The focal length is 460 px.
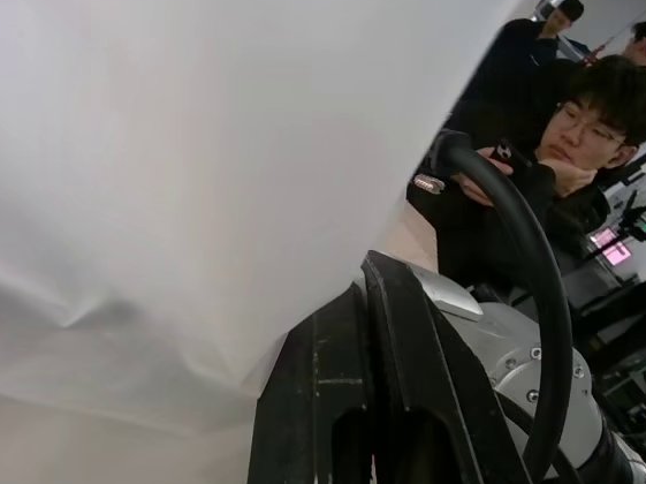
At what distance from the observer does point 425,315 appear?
6.7 centimetres

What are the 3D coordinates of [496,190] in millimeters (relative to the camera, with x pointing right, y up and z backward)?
(41, 12, -109)

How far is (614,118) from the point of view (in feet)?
2.79

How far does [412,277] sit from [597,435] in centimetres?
16.9

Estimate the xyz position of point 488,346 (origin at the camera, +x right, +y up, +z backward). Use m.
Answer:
(0.064, -0.041, -0.177)

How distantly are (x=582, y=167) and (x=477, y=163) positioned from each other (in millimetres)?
954

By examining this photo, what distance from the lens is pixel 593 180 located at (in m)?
0.95

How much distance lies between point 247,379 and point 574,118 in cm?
99.2

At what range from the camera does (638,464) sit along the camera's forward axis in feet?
0.73

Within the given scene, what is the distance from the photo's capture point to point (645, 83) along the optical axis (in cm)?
83.8

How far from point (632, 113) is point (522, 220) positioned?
93.2cm

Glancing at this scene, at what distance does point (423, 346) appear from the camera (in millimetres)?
63

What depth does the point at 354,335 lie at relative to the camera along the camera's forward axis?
6.7 cm

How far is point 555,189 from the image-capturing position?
36.27 inches

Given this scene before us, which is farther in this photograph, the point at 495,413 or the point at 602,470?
the point at 602,470

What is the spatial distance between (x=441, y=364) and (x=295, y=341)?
21 millimetres

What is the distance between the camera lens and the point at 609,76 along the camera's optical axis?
849 millimetres

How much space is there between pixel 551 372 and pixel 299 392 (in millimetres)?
79

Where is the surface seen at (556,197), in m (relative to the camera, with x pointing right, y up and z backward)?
(0.470, 0.089, -0.922)

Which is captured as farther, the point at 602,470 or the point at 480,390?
the point at 602,470
